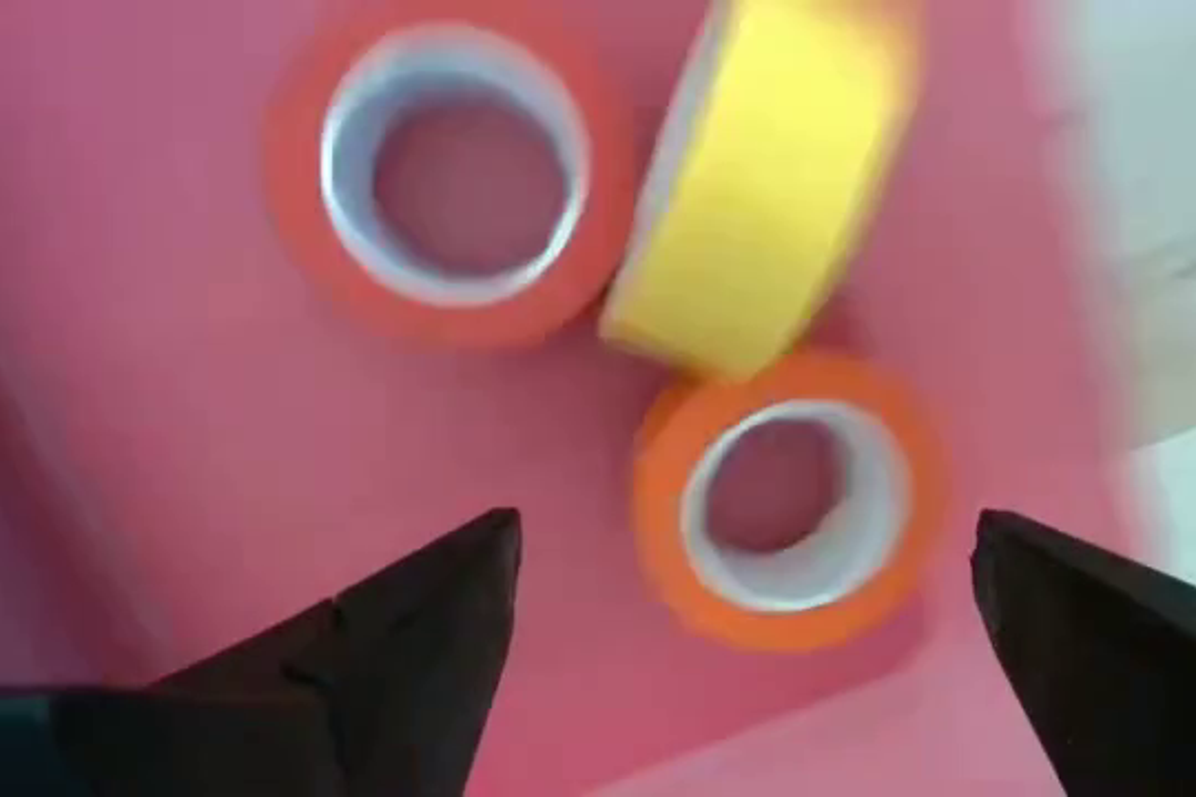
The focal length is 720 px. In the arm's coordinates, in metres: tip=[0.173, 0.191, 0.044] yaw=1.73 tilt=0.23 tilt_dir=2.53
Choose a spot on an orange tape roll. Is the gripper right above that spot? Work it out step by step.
Orange tape roll: at (415, 54)
Where the gripper would land: (710, 489)
Offset right in the image ~ -0.047 m
Offset up in the image ~ 0.072 m
Image right, in the arm's axes = (cos(yaw), sin(yaw)) = (cos(1.73), sin(1.73)) = (-0.159, 0.987)
Image up, in the arm's axes = (-sin(yaw), cos(yaw)) = (-0.987, -0.159)
Move = offset right * image right + offset up * image up = -0.047 * (-0.159, 0.987) + 0.072 * (-0.987, -0.159) = (-0.064, -0.058) m
New position = tip + move = (0.173, 0.191) + (-0.064, -0.058) = (0.109, 0.133) m
Distance to move = sqrt((-0.064)**2 + (-0.058)**2) = 0.086 m
Lined up (within 0.02 m)? 0.086 >= 0.02, so no
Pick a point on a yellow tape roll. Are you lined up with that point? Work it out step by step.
Yellow tape roll: at (798, 89)
Where the gripper would land: (710, 489)
Offset right in the image ~ 0.003 m
Offset up in the image ~ 0.060 m
Image right, in the arm's axes = (cos(yaw), sin(yaw)) = (cos(1.73), sin(1.73)) = (-0.159, 0.987)
Image up, in the arm's axes = (-sin(yaw), cos(yaw)) = (-0.987, -0.159)
Move = offset right * image right + offset up * image up = 0.003 * (-0.159, 0.987) + 0.060 * (-0.987, -0.159) = (-0.060, -0.007) m
New position = tip + move = (0.173, 0.191) + (-0.060, -0.007) = (0.113, 0.184) m
Distance to move = sqrt((-0.060)**2 + (-0.007)**2) = 0.060 m
Lined up (within 0.02 m)? 0.060 >= 0.02, so no
